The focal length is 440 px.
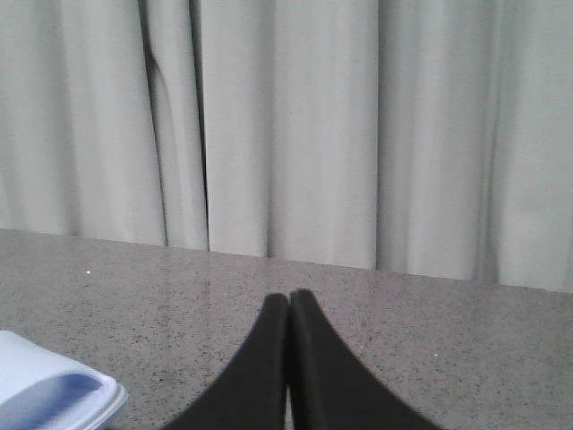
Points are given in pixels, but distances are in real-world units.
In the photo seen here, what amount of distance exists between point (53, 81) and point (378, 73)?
51.7 cm

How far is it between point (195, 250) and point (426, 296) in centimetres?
35.9

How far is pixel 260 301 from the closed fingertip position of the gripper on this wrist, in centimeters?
43.6

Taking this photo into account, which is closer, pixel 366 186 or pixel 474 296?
pixel 474 296

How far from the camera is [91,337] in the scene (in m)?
0.458

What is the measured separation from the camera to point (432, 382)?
0.401 metres

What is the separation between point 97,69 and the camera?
68.1cm

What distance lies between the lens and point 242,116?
0.640 metres

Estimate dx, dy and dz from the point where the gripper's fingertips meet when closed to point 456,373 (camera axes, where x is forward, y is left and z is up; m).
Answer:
(0.299, -0.156, -0.126)

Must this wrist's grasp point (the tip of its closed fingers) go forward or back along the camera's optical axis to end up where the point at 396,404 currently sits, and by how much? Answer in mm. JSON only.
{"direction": "back", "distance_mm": 51}

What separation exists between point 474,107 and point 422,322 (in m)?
0.287

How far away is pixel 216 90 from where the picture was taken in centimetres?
63.5

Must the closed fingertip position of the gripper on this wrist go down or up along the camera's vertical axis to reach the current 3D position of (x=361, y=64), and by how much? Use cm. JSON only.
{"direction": "up", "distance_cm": 21.8}

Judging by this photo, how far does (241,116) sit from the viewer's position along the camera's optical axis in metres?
0.640

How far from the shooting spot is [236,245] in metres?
0.691

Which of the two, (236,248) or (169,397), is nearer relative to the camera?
(169,397)

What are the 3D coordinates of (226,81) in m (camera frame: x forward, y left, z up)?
(0.629, 0.090, 0.178)

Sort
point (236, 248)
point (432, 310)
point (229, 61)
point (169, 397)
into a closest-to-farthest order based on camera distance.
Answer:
point (169, 397) → point (432, 310) → point (229, 61) → point (236, 248)

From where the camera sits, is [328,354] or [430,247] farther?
[430,247]

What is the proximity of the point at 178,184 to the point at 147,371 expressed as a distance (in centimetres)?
34.9

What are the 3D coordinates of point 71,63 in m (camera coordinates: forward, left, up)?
(0.714, 0.353, 0.230)

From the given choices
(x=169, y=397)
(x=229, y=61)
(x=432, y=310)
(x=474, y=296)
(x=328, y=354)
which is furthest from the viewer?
(x=229, y=61)

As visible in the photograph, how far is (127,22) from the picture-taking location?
64.6 centimetres

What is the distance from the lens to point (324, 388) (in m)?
0.071

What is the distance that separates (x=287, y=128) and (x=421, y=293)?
29.7 centimetres

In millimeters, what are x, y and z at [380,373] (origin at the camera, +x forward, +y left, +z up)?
(412, -84, -157)

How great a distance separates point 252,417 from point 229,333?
1.395ft
